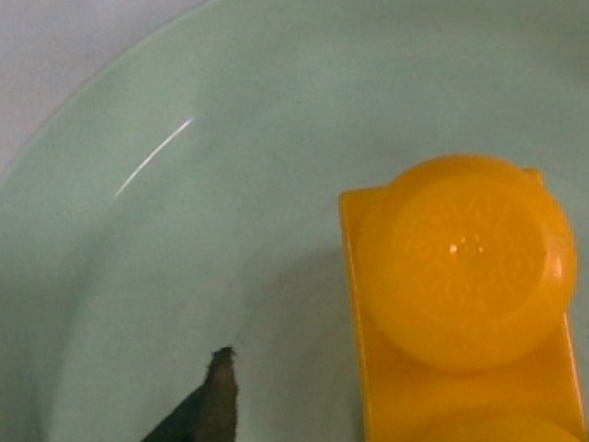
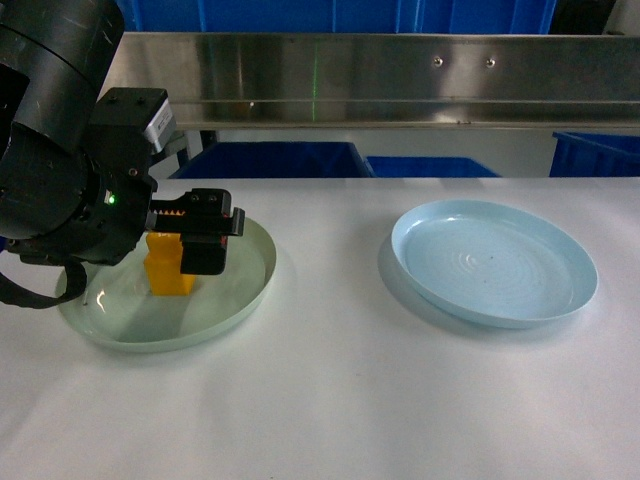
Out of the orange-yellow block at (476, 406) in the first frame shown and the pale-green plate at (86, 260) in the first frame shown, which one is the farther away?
The pale-green plate.
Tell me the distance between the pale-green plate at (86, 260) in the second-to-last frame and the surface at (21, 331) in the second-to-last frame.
~1.7 cm.
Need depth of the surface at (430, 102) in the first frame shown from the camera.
~13.9 cm.
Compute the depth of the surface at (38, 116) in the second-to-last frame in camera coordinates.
~15.4 cm.
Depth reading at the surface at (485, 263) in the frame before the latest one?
~7.6 cm.
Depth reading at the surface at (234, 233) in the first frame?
~13.8 cm.
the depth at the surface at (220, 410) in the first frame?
~9.5 cm.
